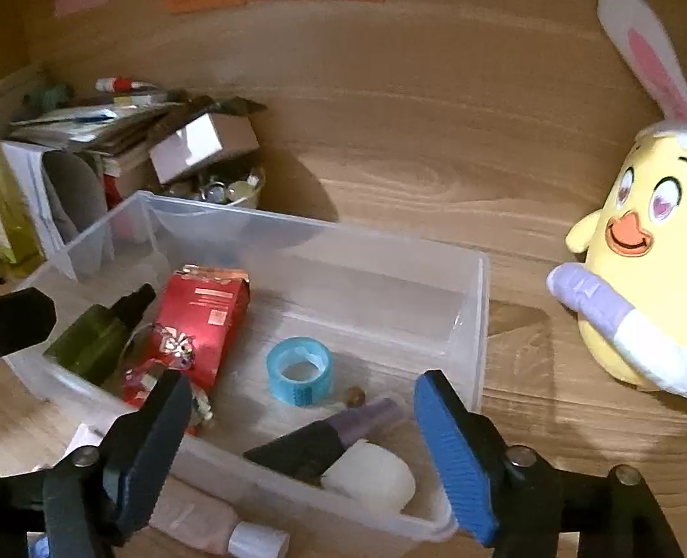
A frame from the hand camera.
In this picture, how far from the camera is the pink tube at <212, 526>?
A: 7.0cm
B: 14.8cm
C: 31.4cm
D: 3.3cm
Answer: B
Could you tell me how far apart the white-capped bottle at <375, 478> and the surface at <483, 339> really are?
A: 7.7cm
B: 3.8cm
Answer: A
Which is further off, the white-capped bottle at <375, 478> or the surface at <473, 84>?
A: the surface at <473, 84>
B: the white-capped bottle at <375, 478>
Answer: A
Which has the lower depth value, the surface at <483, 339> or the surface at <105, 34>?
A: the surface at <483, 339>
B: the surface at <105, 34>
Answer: A
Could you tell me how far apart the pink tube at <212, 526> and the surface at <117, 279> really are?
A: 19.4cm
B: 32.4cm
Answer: A
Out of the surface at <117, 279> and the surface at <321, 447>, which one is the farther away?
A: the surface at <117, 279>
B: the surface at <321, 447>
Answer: A
